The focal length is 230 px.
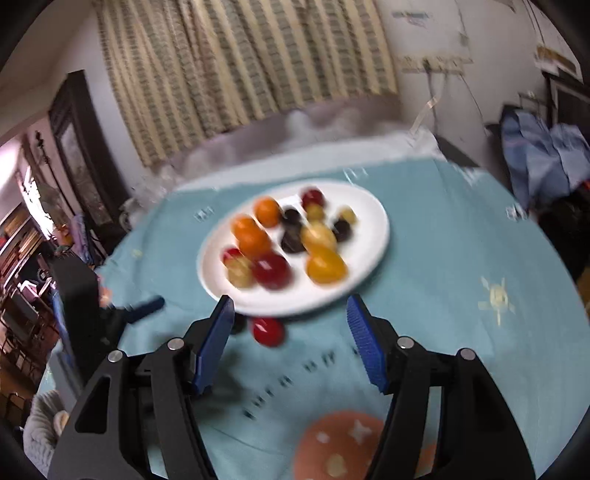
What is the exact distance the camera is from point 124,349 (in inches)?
9.32

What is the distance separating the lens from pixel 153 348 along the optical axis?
0.233 m

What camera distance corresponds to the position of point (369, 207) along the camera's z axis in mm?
290

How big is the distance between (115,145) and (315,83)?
1422 mm

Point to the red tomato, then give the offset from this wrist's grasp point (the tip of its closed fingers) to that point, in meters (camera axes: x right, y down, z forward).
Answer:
[267,331], offset (-0.023, 0.046, 0.067)

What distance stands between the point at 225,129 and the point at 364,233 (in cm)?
87.6

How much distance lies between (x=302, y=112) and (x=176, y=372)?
1.096 metres

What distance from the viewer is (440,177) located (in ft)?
0.981

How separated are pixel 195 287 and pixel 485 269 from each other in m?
0.362

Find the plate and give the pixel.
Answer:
(356, 266)

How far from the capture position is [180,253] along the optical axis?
389 millimetres

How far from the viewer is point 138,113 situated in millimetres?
941

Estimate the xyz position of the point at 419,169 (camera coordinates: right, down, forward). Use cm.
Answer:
(22.0, -12.4, 33.5)

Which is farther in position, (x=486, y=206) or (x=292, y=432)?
(x=486, y=206)

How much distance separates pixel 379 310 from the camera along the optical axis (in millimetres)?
197

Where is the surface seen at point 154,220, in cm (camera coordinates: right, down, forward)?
(-38.9, -5.9, 55.5)

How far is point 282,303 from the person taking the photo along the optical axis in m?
0.236

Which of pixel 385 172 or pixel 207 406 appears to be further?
pixel 385 172

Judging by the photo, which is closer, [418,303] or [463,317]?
[463,317]
